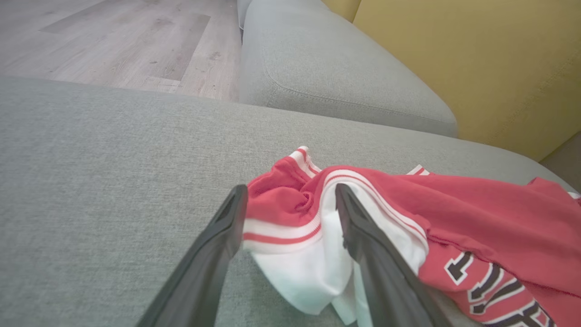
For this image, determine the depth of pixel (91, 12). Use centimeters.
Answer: about 125.7 cm
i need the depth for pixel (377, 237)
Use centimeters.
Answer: about 7.4 cm
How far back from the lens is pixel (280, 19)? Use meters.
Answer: about 0.716 m
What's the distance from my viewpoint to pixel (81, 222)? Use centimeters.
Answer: about 12.4 cm
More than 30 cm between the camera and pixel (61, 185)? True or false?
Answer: false
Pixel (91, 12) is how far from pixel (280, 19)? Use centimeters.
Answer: about 137.2 cm
